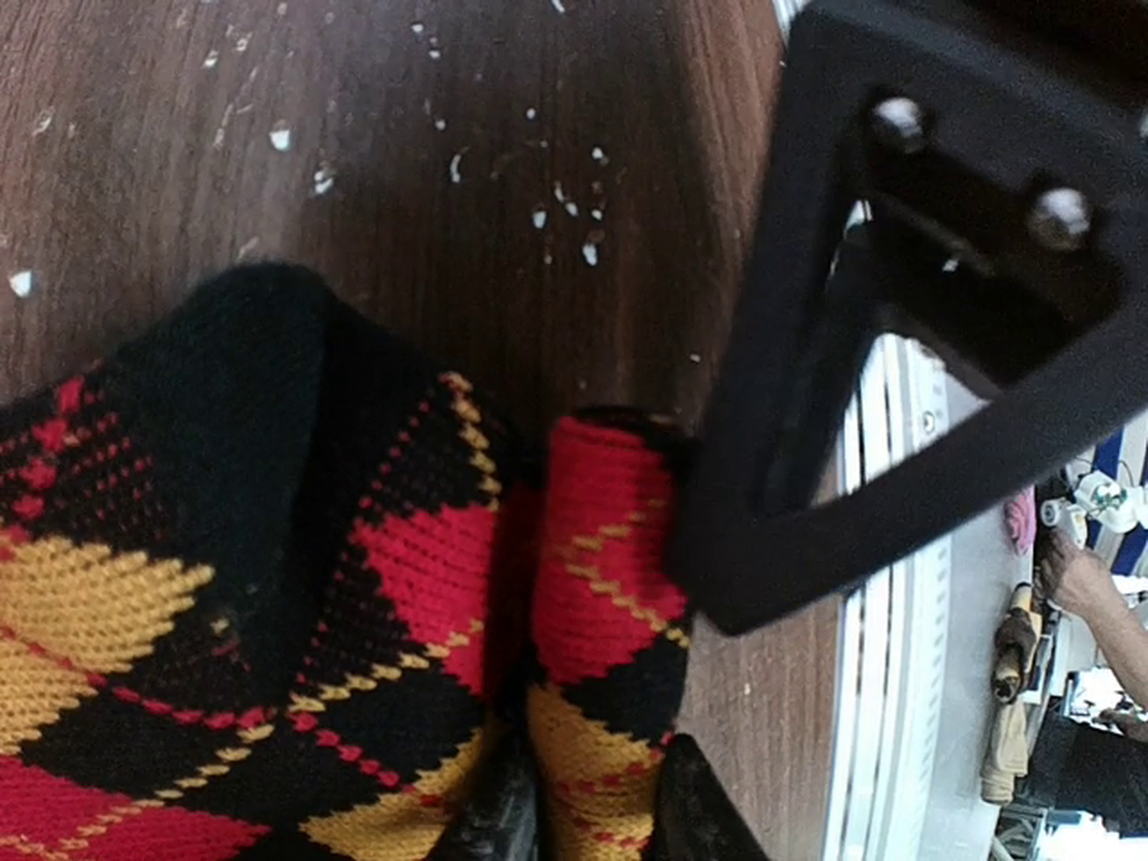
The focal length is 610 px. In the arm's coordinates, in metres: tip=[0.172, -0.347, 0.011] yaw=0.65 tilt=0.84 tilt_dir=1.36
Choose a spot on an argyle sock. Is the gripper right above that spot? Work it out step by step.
Argyle sock: at (612, 628)
Where the gripper would land: (558, 743)
Offset right in the image ≈ -0.013 m, ignoring height (the point only appears right of the landing spot because of the viewpoint)
Offset up in the image ≈ 0.029 m
Image right, in the arm's axes = (cos(yaw), sin(yaw)) = (cos(0.65), sin(0.65)) = (0.796, 0.605)
Image up, in the arm's axes = (-sin(yaw), cos(yaw)) = (-0.605, 0.796)
Move = offset right × image right + offset up × image up = -0.013 × (0.796, 0.605) + 0.029 × (-0.605, 0.796) = (-0.028, 0.015) m
Target = tip + move = (0.172, -0.347) + (-0.028, 0.015) = (0.144, -0.332) m
Distance to move = √((-0.028)² + 0.015²) = 0.032 m
Lined up (within 0.02 m)? 0.032 ≥ 0.02, so no
